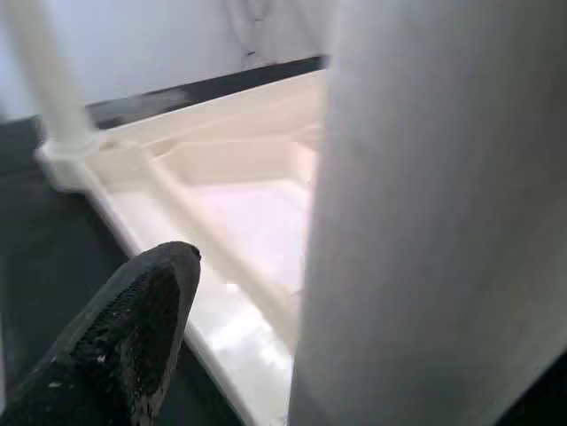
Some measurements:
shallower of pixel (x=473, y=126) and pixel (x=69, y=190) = pixel (x=473, y=126)
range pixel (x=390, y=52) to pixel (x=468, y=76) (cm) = 1.8
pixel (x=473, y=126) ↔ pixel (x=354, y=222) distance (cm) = 2.6
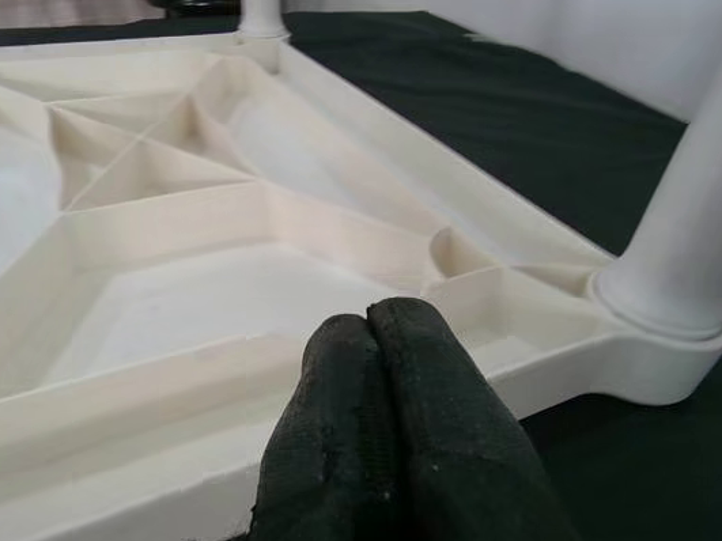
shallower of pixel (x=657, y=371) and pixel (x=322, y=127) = pixel (x=657, y=371)
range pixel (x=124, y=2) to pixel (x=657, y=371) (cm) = 109.5
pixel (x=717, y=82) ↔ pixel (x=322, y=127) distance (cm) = 22.7
